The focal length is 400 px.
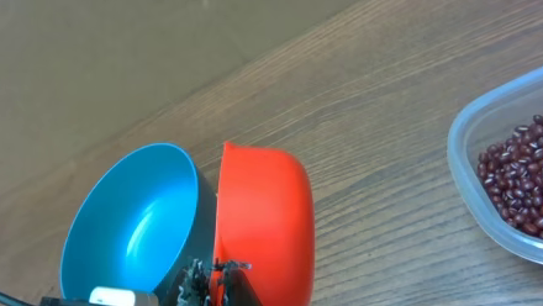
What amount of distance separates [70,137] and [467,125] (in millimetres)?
604

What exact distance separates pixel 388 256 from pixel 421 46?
0.222 m

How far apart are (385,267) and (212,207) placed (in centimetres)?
14.4

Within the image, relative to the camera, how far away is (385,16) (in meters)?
0.476

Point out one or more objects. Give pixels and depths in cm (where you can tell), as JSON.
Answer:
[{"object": "clear plastic tub", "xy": [467, 156]}, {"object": "red scoop", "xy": [267, 228], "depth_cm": 10.6}]

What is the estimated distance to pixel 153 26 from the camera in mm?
510

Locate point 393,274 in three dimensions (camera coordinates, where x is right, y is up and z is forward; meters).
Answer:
(0.090, -0.091, 0.317)

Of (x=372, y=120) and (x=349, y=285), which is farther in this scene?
(x=372, y=120)

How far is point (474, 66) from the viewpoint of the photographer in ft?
1.251

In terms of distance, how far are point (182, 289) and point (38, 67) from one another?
57.7 cm

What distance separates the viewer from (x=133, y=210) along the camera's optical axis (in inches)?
16.48

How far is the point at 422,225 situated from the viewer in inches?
12.86

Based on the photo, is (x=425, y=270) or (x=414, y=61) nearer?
(x=425, y=270)

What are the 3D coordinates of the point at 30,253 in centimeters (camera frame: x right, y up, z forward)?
(-38.3, -16.1, 59.7)

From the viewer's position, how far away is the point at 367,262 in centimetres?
33.2

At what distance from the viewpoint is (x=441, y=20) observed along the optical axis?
0.431 meters

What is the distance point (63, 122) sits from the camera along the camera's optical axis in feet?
2.044

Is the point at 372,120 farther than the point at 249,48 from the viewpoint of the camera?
No
